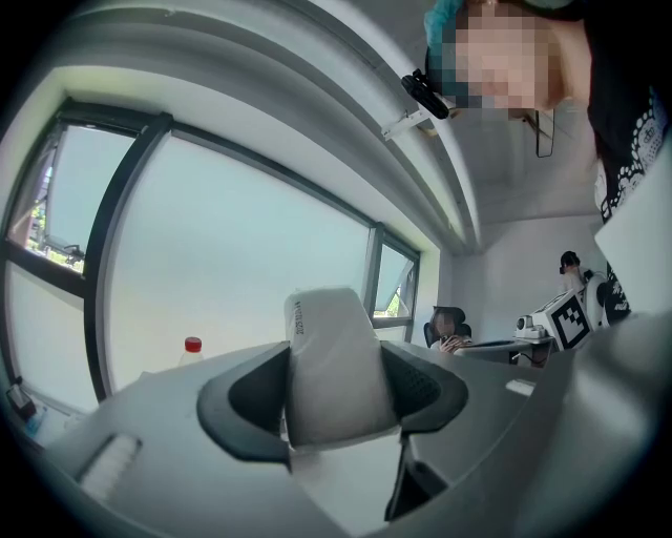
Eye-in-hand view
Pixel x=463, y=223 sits 1394 mm from the camera.
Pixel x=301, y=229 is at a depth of 987 mm.
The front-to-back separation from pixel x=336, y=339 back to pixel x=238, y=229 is 662 mm.
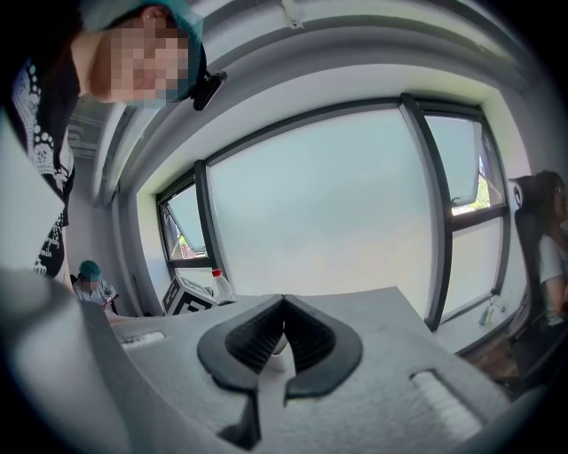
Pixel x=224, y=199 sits 1052 mm from the camera.
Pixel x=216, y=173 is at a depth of 1061 mm.
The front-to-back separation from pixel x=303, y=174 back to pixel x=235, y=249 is 228 mm.
